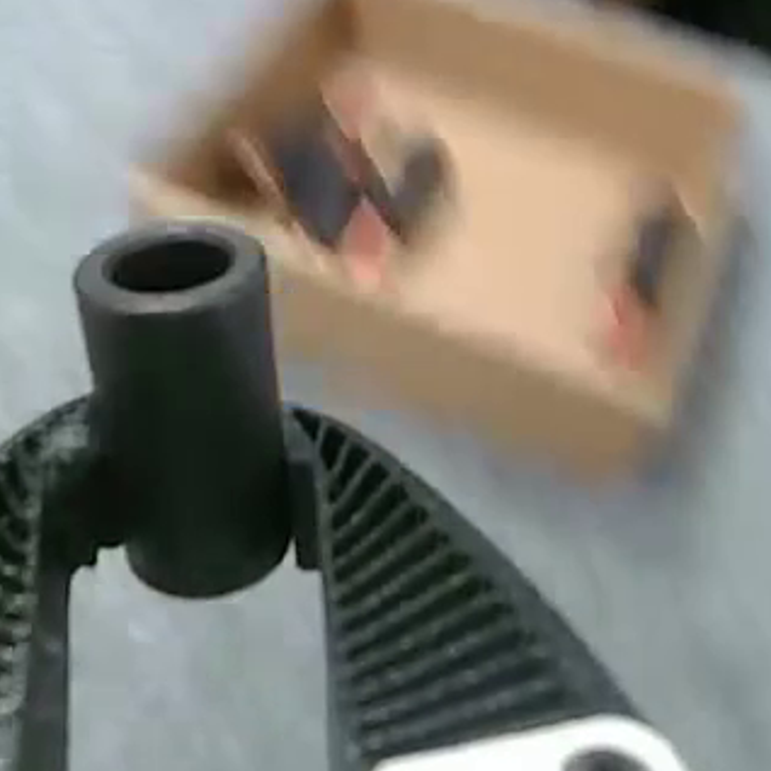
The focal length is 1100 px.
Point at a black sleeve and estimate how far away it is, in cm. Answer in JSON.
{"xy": [185, 403], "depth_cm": 11.6}
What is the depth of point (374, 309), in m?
0.292
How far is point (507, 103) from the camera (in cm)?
39.4
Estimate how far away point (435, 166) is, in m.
0.377
